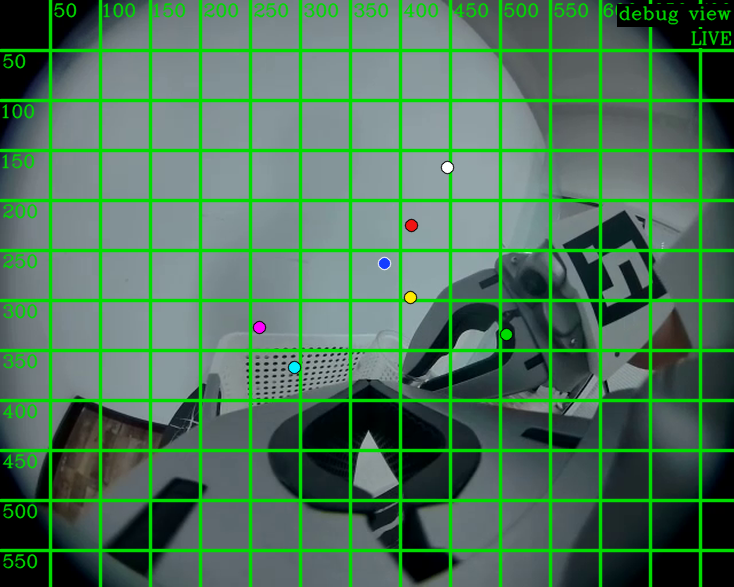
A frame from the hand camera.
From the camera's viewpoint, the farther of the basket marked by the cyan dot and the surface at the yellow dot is the surface at the yellow dot.
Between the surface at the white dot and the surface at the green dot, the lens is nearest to the surface at the green dot.
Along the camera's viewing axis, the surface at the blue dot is 0.600 m out.
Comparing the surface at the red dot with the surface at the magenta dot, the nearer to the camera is the surface at the magenta dot.
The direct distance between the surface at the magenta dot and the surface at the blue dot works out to 0.472 m.
